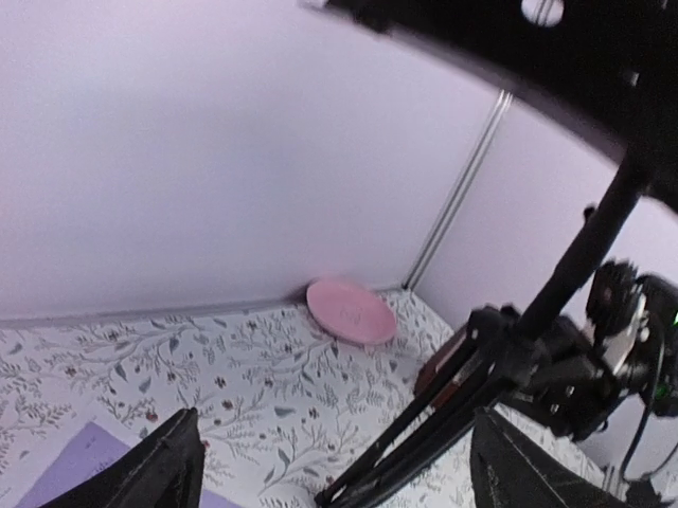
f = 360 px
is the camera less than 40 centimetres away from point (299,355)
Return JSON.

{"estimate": false}

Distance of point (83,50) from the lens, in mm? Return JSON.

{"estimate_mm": 296}

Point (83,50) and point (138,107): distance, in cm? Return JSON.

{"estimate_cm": 10.4}

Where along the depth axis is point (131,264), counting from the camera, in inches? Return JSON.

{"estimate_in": 19.1}

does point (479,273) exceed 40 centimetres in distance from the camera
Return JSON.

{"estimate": true}

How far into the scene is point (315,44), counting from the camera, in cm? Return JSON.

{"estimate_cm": 46.9}

